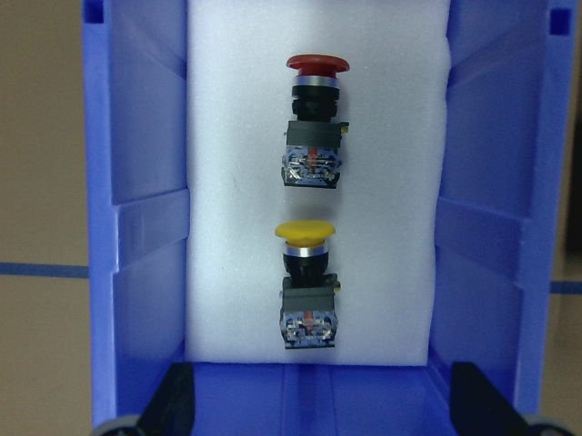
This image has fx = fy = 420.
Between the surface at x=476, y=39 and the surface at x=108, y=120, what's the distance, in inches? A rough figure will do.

My estimate is 8 in.

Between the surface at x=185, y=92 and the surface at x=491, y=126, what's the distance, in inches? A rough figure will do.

My estimate is 7 in.

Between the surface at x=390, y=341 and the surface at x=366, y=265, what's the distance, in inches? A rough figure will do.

My estimate is 2 in.

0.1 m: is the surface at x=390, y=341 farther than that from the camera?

Yes.

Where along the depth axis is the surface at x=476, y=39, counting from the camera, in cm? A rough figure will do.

I'd estimate 23 cm.

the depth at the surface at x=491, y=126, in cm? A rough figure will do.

Around 21 cm.

